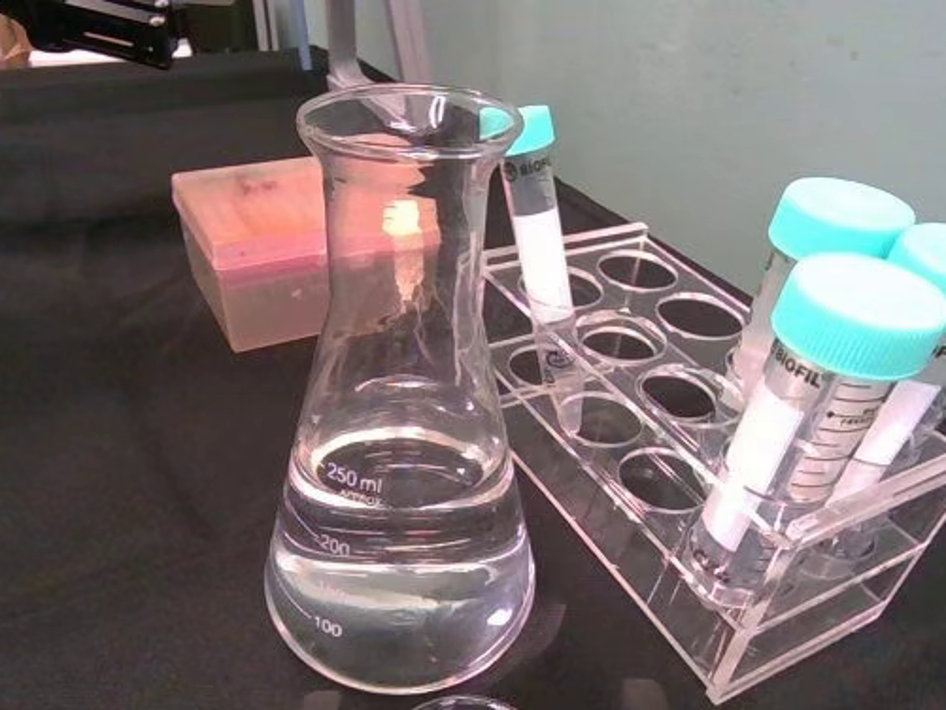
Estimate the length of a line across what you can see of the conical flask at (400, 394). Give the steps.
Physical span ≈ 15.7 cm
Edge pixels: (400, 84), (400, 695)
Span in pixels = 695 - 84 = 611 px
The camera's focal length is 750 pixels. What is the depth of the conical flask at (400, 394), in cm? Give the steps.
Distance = focal length * physical span / span in pixels = 750 * 15.7 / 611 = 19.3 cm
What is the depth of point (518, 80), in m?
0.94
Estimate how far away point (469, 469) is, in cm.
19.0
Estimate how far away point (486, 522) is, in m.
0.20
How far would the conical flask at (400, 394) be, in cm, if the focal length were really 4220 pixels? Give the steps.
Distance = focal length * physical span / span in pixels = 4220 * 15.7 / 611 = 108.4 cm
